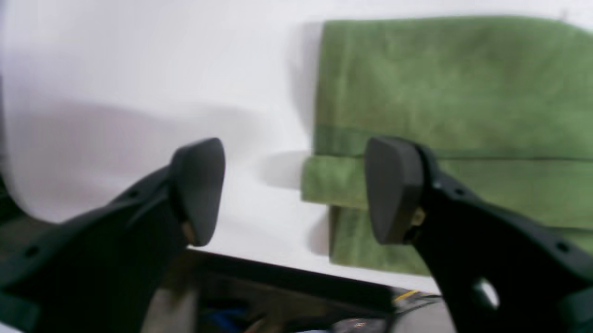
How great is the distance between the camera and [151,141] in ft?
0.78

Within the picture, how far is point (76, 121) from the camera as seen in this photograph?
0.831 feet

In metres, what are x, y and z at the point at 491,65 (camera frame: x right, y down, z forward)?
(0.115, -0.063, 0.151)

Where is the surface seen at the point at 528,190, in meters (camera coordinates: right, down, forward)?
(0.146, 0.014, 0.160)

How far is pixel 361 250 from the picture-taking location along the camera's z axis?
0.19 meters

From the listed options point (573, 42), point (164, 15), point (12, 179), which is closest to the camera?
point (573, 42)

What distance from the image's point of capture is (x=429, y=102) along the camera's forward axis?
6.53 inches

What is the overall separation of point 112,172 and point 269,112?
0.18m

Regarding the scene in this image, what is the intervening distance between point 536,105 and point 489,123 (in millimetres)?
26

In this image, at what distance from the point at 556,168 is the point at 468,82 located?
0.08 m

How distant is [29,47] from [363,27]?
0.33 meters

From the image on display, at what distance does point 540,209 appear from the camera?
0.16 m

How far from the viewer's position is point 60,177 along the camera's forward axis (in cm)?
27.4

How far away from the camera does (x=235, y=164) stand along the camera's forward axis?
0.725 ft

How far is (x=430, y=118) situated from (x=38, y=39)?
1.227 feet

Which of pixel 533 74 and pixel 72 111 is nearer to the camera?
pixel 533 74

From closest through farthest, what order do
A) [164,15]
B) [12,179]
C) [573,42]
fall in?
1. [573,42]
2. [164,15]
3. [12,179]

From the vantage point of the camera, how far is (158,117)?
0.23 meters

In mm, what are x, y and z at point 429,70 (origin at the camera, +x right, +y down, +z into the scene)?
(84, -65, 164)

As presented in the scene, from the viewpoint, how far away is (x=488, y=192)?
0.545 ft

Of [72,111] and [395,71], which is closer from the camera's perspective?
[395,71]

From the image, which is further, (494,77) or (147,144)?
(147,144)

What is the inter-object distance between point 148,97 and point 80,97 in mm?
82
